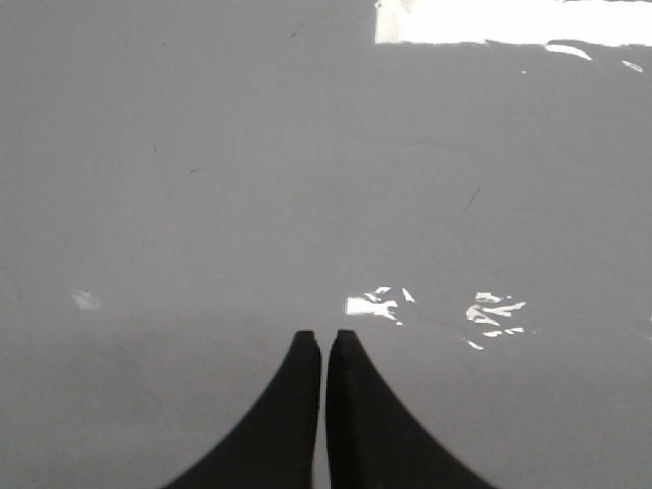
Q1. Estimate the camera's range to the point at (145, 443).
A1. 17.6cm

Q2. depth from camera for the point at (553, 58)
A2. 20.1cm

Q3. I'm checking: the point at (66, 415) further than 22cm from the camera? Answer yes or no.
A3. no

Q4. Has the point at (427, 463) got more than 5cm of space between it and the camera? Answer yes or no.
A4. yes

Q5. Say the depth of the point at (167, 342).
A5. 18.2cm

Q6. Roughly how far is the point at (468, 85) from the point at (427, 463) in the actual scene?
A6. 16.3cm

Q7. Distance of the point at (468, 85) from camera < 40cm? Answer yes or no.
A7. yes

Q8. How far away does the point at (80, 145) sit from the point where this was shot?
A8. 19.2cm

